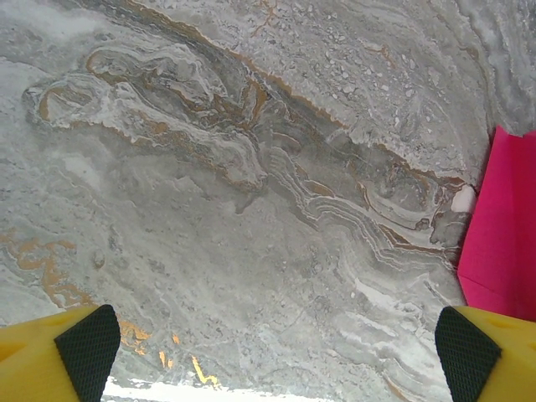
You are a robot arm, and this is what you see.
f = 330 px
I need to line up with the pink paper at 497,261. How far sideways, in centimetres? 13.3 cm to the right
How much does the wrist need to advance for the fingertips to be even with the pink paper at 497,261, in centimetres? 9.3 cm
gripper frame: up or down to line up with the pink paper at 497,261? down
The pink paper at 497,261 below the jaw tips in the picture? no
